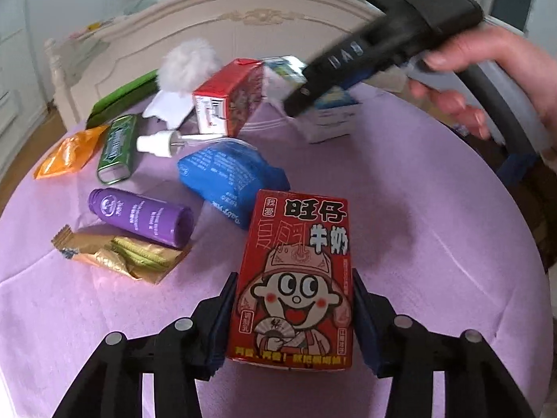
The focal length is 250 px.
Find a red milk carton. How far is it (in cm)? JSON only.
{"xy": [291, 318], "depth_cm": 9.1}
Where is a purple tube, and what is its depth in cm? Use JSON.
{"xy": [164, 222], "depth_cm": 12.2}
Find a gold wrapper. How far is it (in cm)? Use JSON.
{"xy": [135, 258], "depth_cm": 11.9}
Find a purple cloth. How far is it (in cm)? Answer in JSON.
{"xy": [442, 242], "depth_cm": 15.9}
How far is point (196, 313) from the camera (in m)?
0.085
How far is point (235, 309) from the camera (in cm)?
9.2
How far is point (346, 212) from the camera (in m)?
0.121
